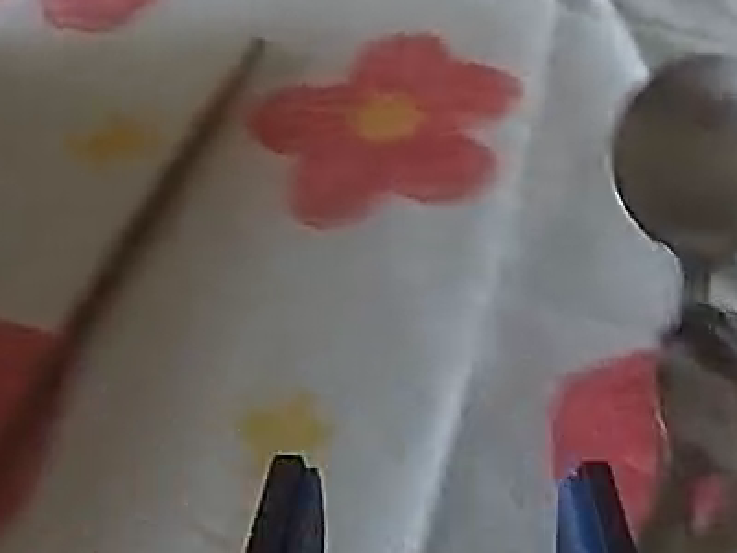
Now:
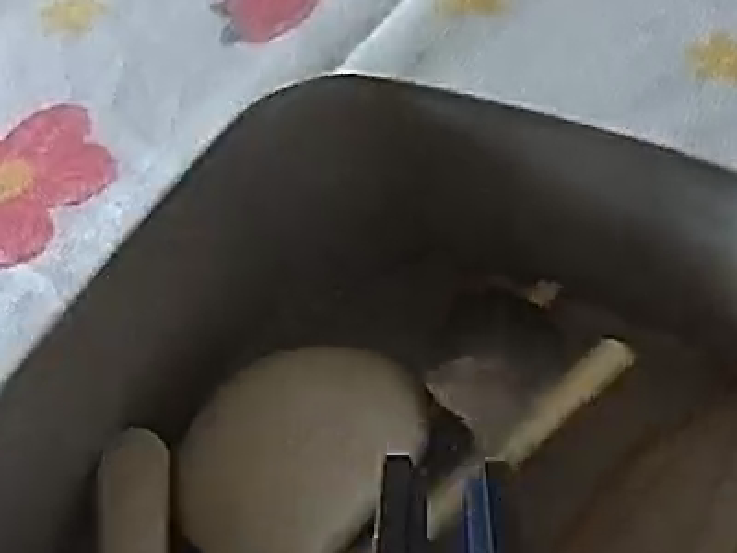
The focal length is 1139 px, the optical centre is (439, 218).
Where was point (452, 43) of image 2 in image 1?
out of view
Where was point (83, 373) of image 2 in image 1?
out of view
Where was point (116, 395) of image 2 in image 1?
out of view
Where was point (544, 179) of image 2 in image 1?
out of view
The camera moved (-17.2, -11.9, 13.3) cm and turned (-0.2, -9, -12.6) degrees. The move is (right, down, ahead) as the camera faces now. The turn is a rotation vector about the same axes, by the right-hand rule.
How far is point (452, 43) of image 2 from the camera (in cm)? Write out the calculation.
Match in image 1: out of view, so can't triangulate
Depth by eye ≈ 32.9 cm
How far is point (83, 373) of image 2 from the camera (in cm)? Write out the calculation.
Match in image 1: out of view, so can't triangulate
Depth by eye ≈ 20.5 cm
